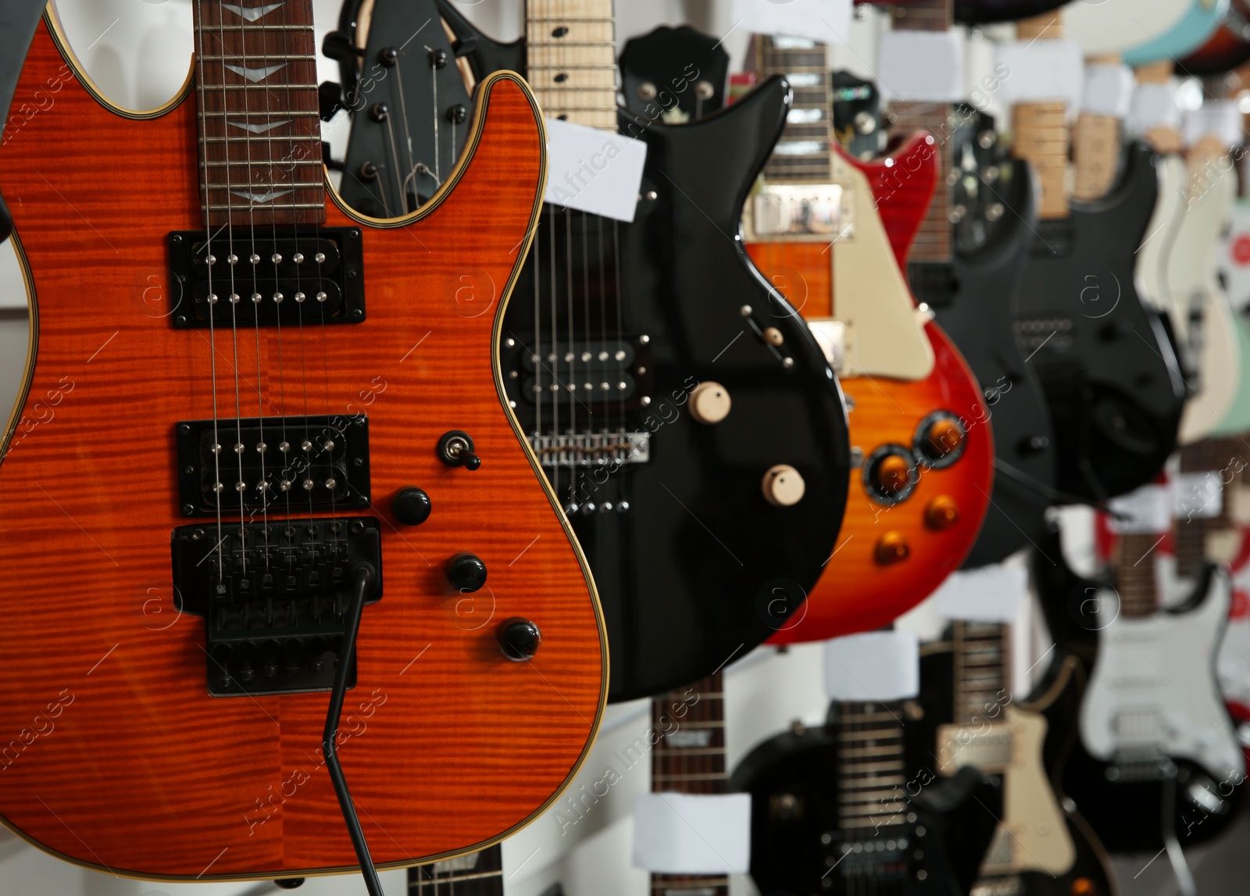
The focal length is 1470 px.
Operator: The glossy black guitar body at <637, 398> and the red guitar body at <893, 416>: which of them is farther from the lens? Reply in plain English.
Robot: I think the red guitar body.
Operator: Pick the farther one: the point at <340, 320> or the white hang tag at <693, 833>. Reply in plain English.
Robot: I think the white hang tag at <693, 833>.
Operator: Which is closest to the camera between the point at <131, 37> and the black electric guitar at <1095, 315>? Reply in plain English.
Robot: I'd say the point at <131, 37>.
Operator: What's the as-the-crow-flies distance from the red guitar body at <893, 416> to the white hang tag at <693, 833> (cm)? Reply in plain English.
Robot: roughly 38.5 cm
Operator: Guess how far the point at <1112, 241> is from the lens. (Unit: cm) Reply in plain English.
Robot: Roughly 150.1 cm.
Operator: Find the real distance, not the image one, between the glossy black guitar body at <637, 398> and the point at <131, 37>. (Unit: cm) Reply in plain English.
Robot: That's roughly 42.9 cm.
